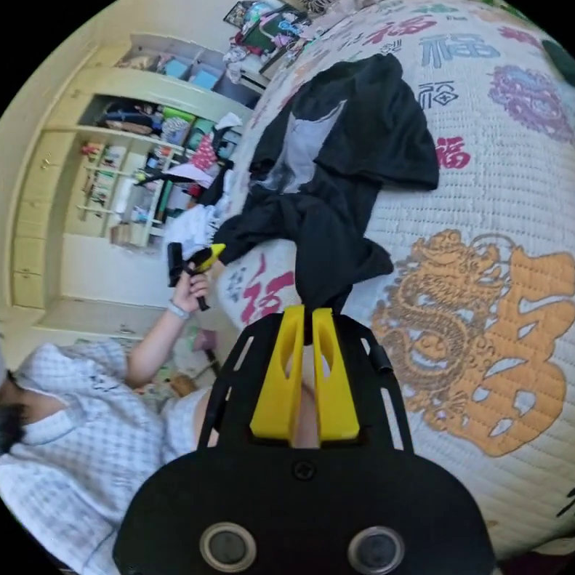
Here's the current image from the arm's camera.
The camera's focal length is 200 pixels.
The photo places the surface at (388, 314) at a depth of 17.3 centimeters.
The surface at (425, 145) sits 14.7 centimeters from the camera.
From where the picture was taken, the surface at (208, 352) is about 186.6 centimeters away.
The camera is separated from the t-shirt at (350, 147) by 22.3 centimeters.
